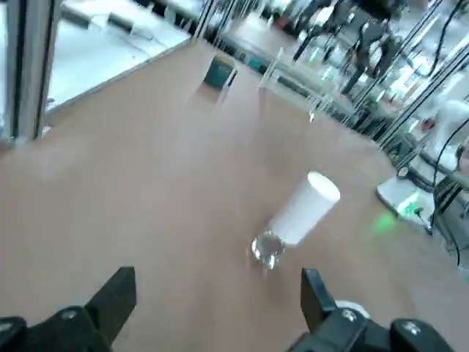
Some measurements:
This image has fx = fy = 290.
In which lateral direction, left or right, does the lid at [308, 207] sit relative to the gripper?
right
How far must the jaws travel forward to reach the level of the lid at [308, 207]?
0.28 m
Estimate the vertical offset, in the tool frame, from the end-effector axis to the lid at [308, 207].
0.03 m down
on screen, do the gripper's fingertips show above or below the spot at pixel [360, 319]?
above
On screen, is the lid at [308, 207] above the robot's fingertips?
yes
